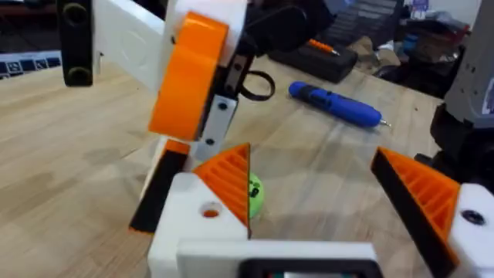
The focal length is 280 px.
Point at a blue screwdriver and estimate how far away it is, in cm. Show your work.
Position in the image: (336, 104)
Opposite edges: (290, 87), (387, 125)
Size in the image = √((387 - 290)² + (125 - 87)²) = 104 px
Physical size ≈ 23.5 cm
Depth = focal length × physical size / size in the image = 280 × 23.5 / 104 = 63.3 cm
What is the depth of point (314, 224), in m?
0.363
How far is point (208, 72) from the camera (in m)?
0.123
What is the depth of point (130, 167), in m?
0.385
